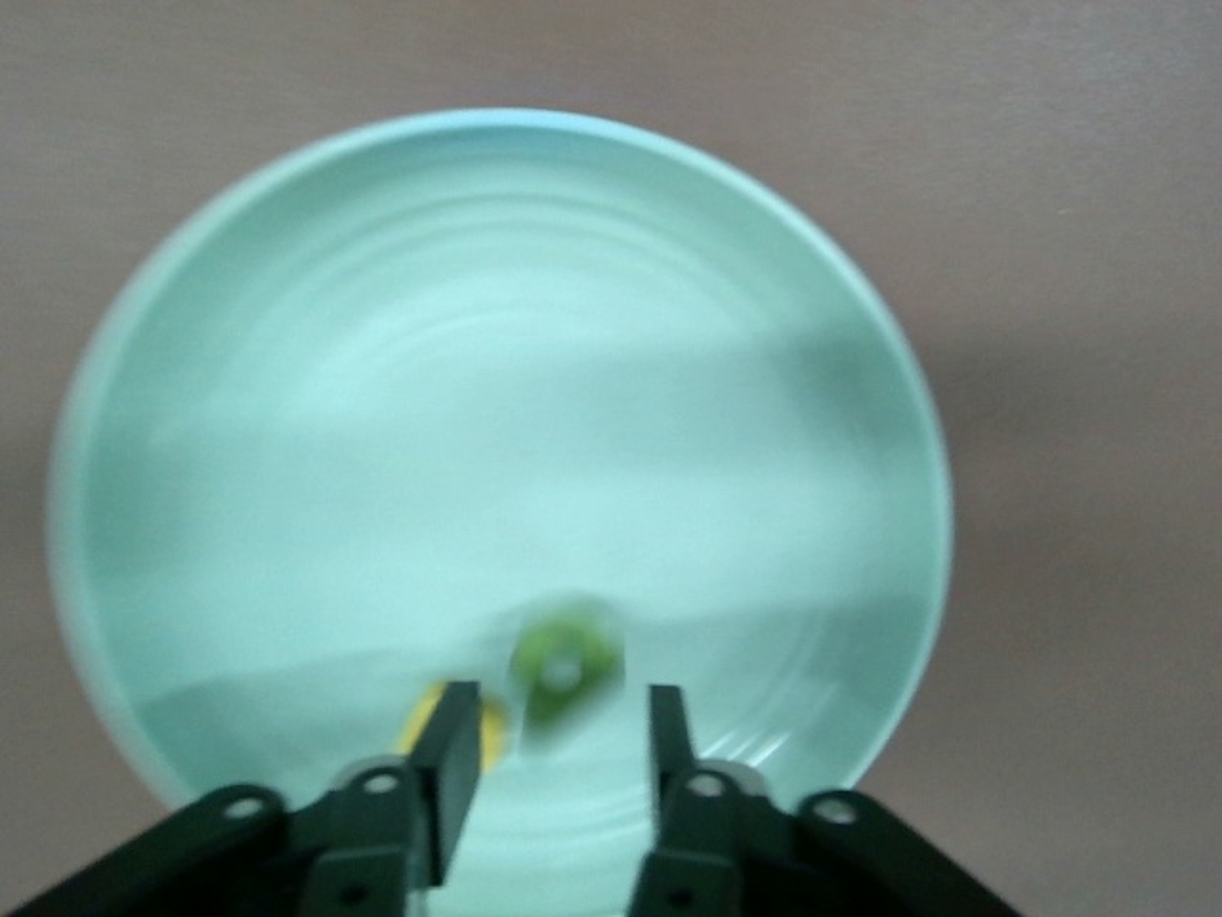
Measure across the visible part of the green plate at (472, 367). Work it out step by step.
Physical size ≈ 21.2 cm
Edges: (98, 336), (917, 679)
Apparent size = √((917 − 98)² + (679 − 336)²) = 888 px
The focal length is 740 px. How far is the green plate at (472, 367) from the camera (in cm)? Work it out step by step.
Distance = focal length × physical size / apparent size = 740 × 21.2 / 888 = 17.7 cm
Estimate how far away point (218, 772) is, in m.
0.181
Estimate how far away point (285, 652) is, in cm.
18.7
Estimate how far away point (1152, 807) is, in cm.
22.2
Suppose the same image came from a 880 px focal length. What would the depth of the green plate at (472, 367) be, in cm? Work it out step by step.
Distance = focal length × physical size / apparent size = 880 × 21.2 / 888 = 21.0 cm
